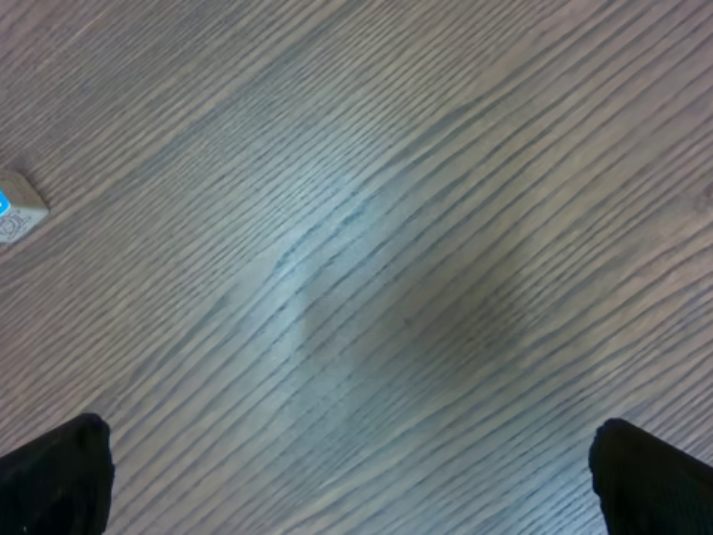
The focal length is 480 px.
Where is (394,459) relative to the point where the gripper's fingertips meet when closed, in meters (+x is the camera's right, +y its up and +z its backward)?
(0.020, -0.073, -0.175)

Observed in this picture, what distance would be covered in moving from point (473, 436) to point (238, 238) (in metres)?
0.171

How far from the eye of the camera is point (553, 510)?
26.5cm

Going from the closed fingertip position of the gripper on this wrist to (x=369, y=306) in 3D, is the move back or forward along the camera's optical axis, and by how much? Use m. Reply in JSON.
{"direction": "forward", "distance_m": 0.174}

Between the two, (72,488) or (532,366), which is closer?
(72,488)

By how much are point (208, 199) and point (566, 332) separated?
21.2 centimetres

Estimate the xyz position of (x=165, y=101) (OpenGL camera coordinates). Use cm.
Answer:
(-10.8, 9.4, -27.4)

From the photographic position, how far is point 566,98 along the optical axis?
0.848 feet

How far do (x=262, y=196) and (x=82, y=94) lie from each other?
121 mm

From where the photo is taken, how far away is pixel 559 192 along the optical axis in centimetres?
26.0

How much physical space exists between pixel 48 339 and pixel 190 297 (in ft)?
0.294

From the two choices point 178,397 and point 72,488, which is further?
point 178,397

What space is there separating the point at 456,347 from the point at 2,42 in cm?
31.5

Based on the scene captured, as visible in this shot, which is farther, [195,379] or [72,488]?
[195,379]

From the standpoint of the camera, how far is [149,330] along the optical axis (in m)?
0.278

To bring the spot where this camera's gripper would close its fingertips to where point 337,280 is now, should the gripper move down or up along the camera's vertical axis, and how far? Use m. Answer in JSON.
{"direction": "up", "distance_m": 0.027}

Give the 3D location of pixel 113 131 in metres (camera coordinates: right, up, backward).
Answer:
(-0.139, 0.078, -0.276)

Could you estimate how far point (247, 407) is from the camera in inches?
10.83

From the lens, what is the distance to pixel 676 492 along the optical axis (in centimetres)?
7.1

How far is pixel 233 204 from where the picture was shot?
0.272 metres

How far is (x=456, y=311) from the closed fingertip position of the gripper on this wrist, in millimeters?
179

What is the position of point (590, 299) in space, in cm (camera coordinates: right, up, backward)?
(12.8, -1.7, -26.0)

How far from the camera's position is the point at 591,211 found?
0.259 meters

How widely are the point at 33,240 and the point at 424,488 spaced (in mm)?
266

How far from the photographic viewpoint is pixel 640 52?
0.837 feet
